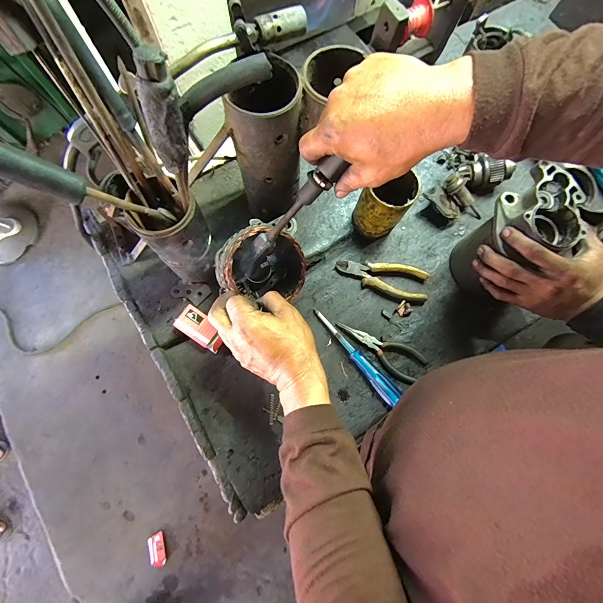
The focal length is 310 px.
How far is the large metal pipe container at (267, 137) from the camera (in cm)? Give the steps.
Opposite edges: (266, 52), (260, 220)
Real size parallel to the image plane ≈ 23.6 cm
Size in pixels = √((266 - 260)² + (220 - 52)²) = 168 px
Depth = focal length × real size / size in pixels = 310 × 23.6 / 168 = 43.5 cm
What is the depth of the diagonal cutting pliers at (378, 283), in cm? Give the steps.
Opposite edges: (336, 263), (428, 297)
Real size parallel to the image plane ≈ 16.6 cm
Size in pixels = √((428 - 336)² + (297 - 263)²) = 98 px
Depth = focal length × real size / size in pixels = 310 × 16.6 / 98 = 52.5 cm
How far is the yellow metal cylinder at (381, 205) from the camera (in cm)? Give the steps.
Opposite edges: (411, 170), (360, 235)
Real size parallel to the image plane ≈ 13.2 cm
Size in pixels = √((411 - 360)² + (235 - 170)²) = 83 px
Depth = focal length × real size / size in pixels = 310 × 13.2 / 83 = 49.3 cm
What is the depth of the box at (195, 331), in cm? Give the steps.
Opposite edges: (179, 314), (222, 344)
Real size parallel to the image plane ≈ 8.2 cm
Size in pixels = √((222 - 179)² + (344 - 314)²) = 52 px
Depth = focal length × real size / size in pixels = 310 × 8.2 / 52 = 48.9 cm
